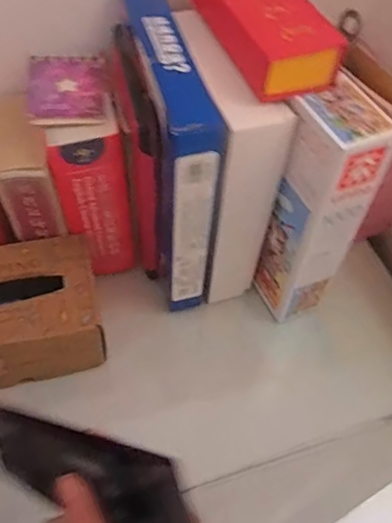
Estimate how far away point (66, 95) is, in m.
0.524
